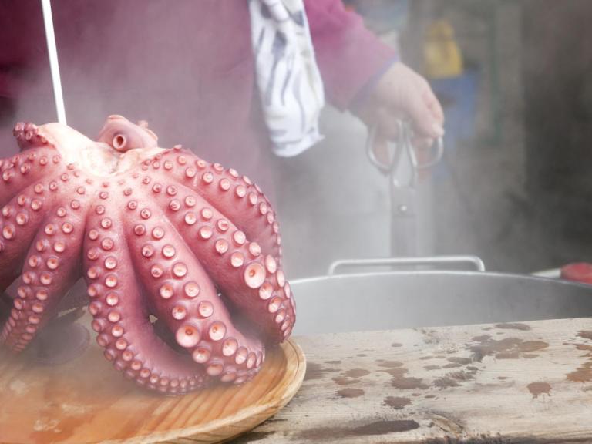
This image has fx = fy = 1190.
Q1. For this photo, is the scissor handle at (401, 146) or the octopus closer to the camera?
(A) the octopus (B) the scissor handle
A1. (A) the octopus

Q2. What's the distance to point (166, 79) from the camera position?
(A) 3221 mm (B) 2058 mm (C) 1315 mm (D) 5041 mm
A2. (C) 1315 mm

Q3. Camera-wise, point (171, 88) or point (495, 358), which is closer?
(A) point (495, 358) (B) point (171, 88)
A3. (A) point (495, 358)

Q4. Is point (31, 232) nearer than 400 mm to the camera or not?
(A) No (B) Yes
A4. (A) No

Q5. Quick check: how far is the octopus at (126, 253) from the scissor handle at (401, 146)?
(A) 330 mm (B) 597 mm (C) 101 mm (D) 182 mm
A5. (B) 597 mm

